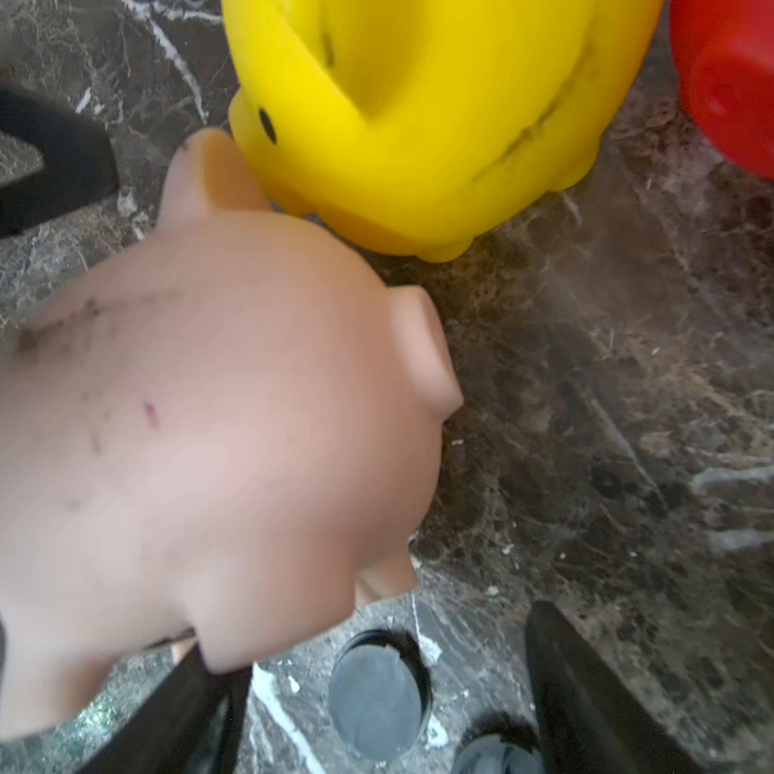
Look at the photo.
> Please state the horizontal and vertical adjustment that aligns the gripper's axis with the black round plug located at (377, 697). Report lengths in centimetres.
left 0.4, then down 6.2
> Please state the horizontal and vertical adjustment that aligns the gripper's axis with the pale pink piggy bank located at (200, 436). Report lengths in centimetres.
left 3.2, then up 4.8
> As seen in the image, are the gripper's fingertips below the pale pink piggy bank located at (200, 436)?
yes
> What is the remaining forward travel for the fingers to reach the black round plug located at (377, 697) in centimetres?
2.2
